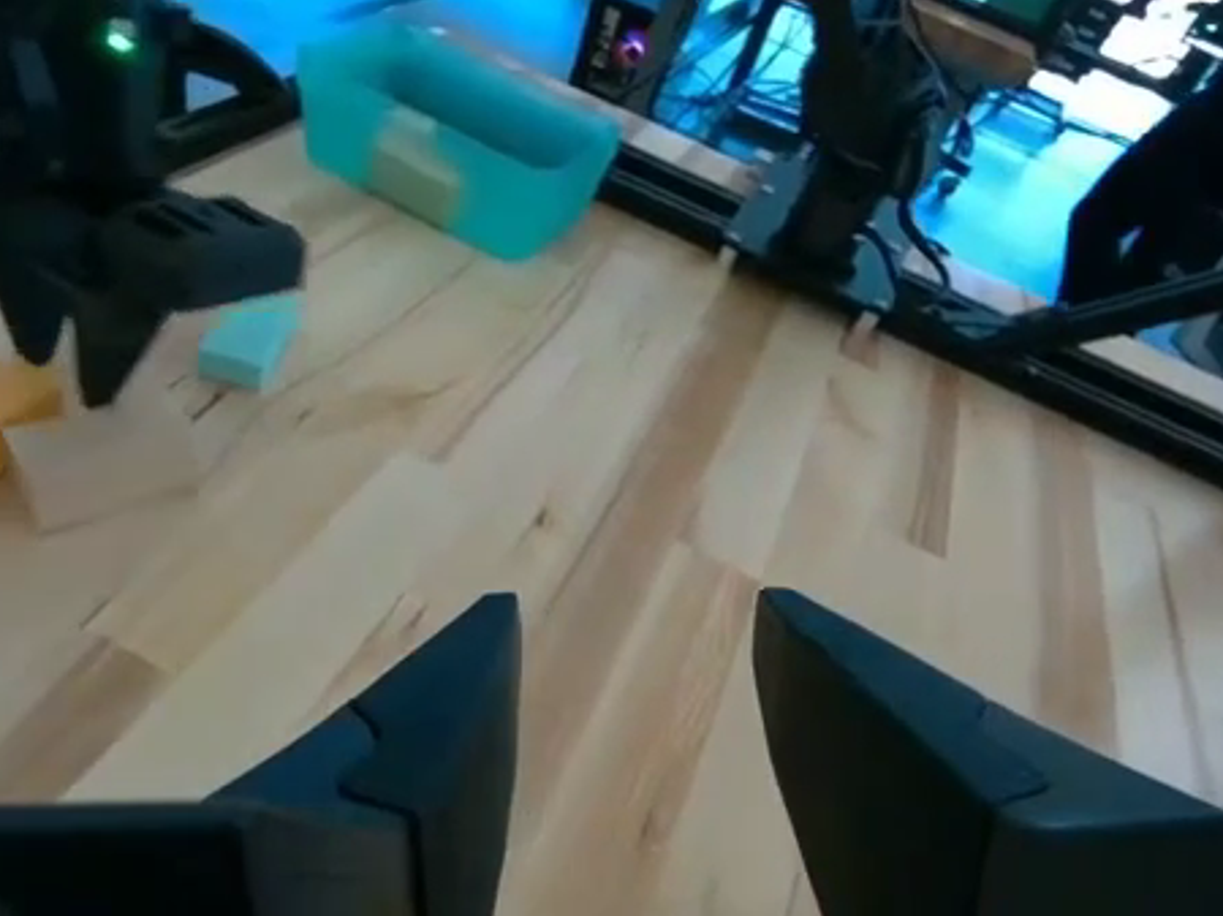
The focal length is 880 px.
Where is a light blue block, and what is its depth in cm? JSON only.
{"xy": [240, 349], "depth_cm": 40.5}
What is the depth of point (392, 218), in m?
0.55
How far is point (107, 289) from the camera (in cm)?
27.7
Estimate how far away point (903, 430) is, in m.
0.54
